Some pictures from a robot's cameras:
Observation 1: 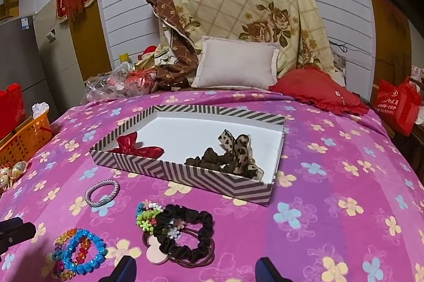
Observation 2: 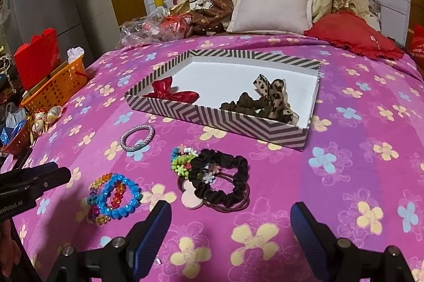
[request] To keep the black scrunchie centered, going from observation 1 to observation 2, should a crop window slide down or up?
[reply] Up
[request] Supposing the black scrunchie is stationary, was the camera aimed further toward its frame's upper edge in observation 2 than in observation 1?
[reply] No
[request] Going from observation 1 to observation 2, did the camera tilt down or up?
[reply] Down
